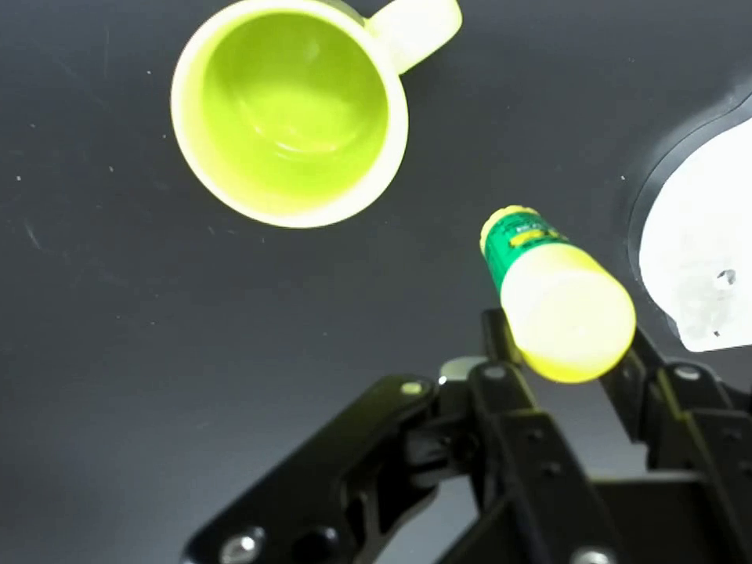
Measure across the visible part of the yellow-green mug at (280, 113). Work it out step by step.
Real span ≈ 8.6 cm
Edges: (171, 113), (406, 113)
Span in the image = 406 - 171 = 235 px
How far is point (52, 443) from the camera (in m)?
0.389
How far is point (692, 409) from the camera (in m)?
0.108
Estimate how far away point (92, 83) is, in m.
0.286
